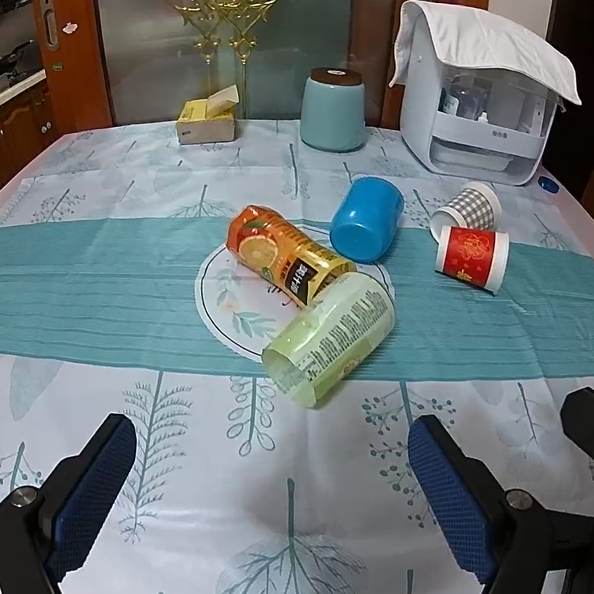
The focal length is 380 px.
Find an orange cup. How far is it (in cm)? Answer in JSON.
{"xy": [288, 264], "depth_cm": 33.0}
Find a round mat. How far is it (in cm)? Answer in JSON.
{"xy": [236, 313], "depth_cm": 35.7}
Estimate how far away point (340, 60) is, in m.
0.64
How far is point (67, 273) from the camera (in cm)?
39.5
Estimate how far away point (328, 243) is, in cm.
42.8
